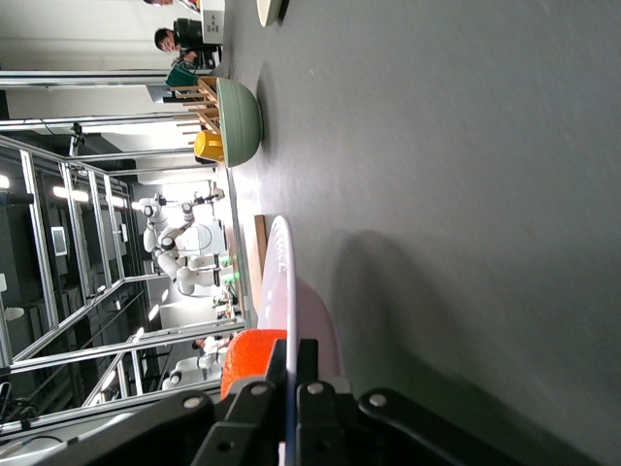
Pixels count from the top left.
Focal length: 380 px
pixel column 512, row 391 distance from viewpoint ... 117 millimetres.
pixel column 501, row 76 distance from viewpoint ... 106 millimetres.
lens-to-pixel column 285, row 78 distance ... 373 millimetres.
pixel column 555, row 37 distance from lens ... 88 millimetres.
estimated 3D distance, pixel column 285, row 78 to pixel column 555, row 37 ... 316 millimetres.
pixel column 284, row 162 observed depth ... 425 millimetres.
